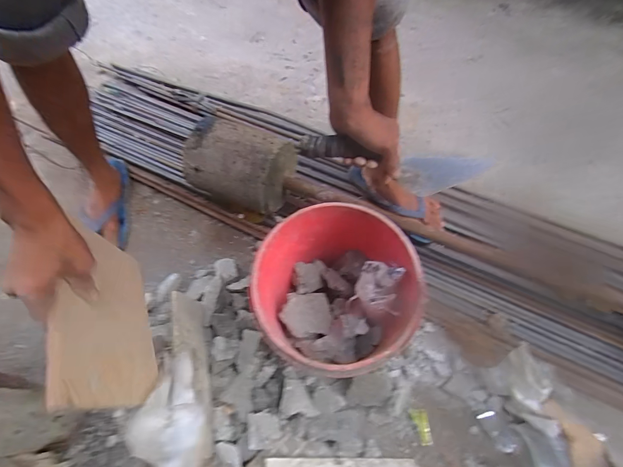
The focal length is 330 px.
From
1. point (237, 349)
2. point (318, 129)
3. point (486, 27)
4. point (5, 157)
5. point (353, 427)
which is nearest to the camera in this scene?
point (5, 157)

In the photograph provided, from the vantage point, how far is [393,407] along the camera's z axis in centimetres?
52.1

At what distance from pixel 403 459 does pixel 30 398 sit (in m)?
0.560

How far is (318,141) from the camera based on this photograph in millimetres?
441

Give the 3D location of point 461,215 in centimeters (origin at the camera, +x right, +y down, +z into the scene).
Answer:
(34.2, -4.1, 74.8)

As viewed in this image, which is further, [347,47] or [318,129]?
[318,129]

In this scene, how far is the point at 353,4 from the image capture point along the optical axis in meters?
0.349

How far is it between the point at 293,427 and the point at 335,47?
1.879 feet

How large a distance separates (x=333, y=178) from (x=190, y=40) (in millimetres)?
766

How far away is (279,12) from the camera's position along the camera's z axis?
4.117 feet

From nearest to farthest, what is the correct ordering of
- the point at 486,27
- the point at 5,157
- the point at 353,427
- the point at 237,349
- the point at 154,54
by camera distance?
the point at 5,157
the point at 353,427
the point at 237,349
the point at 154,54
the point at 486,27

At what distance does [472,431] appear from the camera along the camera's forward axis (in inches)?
22.26

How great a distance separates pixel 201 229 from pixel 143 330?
11.86 inches

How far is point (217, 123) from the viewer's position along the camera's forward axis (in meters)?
0.655

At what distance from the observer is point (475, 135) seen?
3.184ft

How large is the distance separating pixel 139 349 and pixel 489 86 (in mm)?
1213

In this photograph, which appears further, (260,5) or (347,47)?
(260,5)

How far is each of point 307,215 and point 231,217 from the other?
336 millimetres

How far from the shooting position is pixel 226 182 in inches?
25.18

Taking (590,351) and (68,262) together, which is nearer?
(68,262)

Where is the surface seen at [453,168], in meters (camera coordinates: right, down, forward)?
(0.201, -0.092, 0.463)

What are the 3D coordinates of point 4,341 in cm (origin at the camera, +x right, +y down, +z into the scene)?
(-58.7, 20.7, 62.5)

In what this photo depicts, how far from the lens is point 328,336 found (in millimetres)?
522
